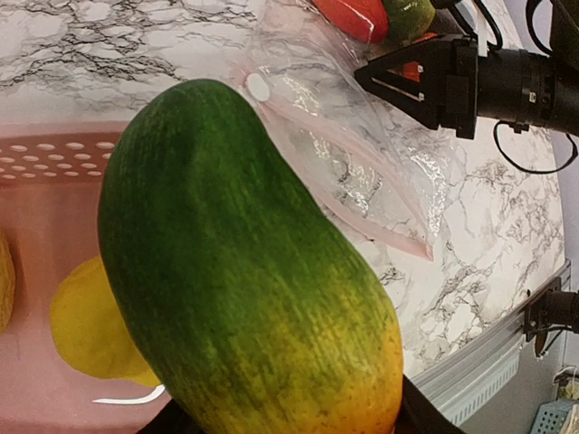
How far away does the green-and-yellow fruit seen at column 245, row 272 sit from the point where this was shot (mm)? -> around 55mm
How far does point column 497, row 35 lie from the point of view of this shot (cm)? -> around 14.3cm
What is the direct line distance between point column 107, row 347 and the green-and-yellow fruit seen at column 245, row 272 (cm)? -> around 11.1cm
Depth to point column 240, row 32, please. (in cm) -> around 21.7cm
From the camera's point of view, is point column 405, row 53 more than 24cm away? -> no
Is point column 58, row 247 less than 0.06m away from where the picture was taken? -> no
